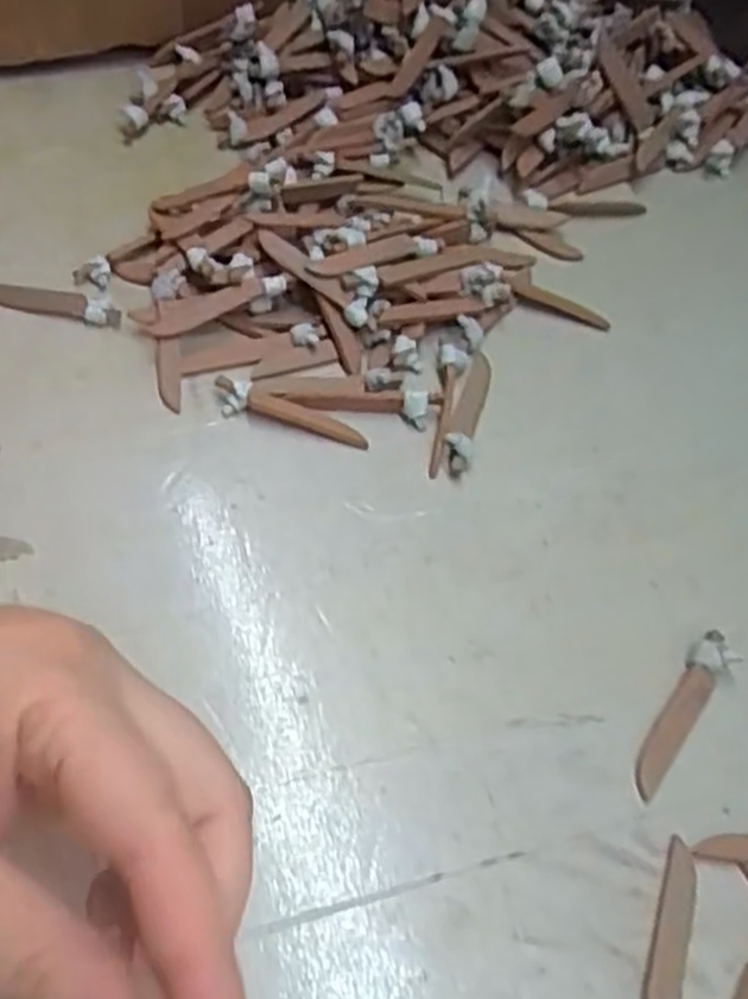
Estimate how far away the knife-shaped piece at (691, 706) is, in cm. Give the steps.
Endpoints: (725, 638), (635, 782)
Physical size ≈ 5.1 cm
Apparent size = sqrt((725 - 635)^2 + (782 - 638)^2) = 170 px
Focal length ≈ 850 px
Distance = focal length * physical size / apparent size = 850 * 5.1 / 170 = 25.5 cm
